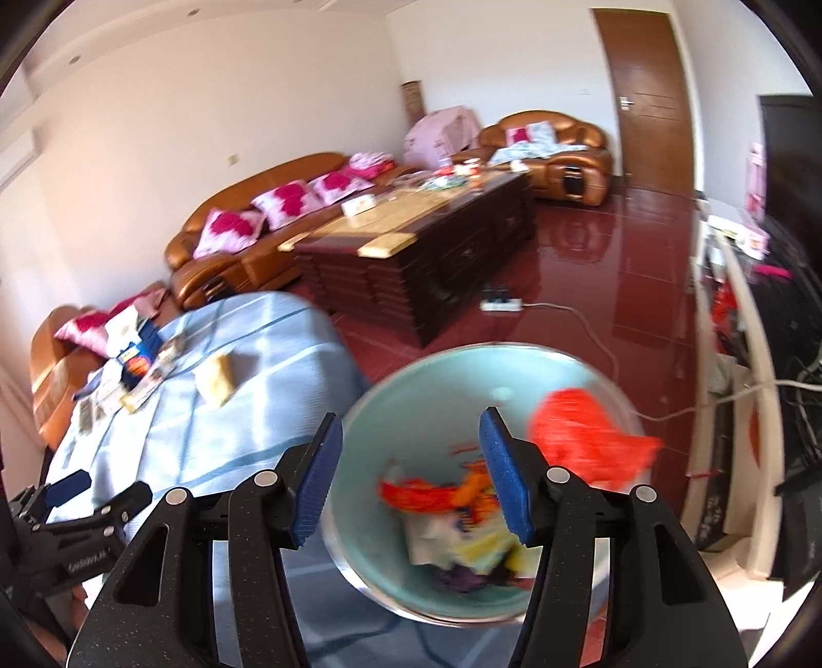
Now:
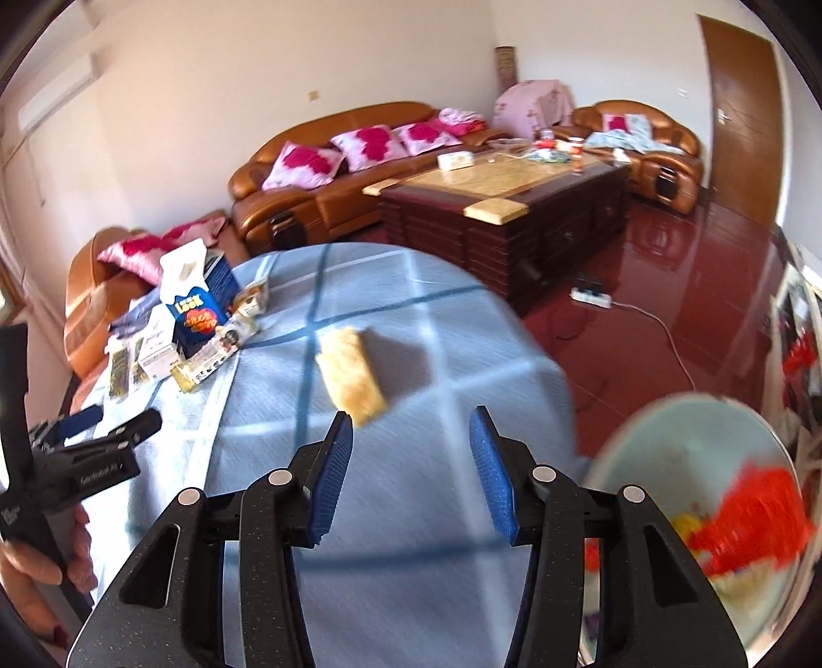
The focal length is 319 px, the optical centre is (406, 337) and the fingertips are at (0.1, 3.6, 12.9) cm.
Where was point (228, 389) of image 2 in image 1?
[156, 405]
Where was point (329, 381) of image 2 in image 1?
[201, 385]
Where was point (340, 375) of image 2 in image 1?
[207, 381]
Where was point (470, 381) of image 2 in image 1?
[278, 366]
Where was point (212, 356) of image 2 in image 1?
[146, 387]
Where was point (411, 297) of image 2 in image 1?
[262, 325]
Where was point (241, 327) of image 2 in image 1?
[163, 365]
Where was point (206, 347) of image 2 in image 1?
[141, 382]
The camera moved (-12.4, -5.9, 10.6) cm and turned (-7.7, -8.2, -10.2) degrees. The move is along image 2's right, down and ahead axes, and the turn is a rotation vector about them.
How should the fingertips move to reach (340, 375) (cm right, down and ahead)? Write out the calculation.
Same point in image 1: (207, 381)
Lens distortion: too large to triangulate
Depth by eye ~ 20.5 cm
Right of the camera = (x - centre x) * depth / focal length = (340 - 406) * 20.5 / 319 = -4.2 cm
Down from the camera = (y - centre y) * depth / focal length = (375 - 337) * 20.5 / 319 = 2.4 cm
Offset = (right, down, depth) - fingertips = (-4.2, 2.4, 20.5) - (0.1, 3.6, 12.9) = (-4.3, -1.2, 7.6) cm
Between the fingers? no
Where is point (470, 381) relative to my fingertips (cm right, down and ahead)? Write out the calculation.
Same point in image 1: (278, 366)
Lens distortion: too large to triangulate
Depth by eye ~ 20.3 cm
Right of the camera = (x - centre x) * depth / focal length = (470 - 406) * 20.3 / 319 = 4.1 cm
Down from the camera = (y - centre y) * depth / focal length = (381 - 337) * 20.3 / 319 = 2.8 cm
Offset = (right, down, depth) - fingertips = (4.1, 2.8, 20.3) - (0.1, 3.6, 12.9) = (4.0, -0.8, 7.4) cm
Between the fingers? no
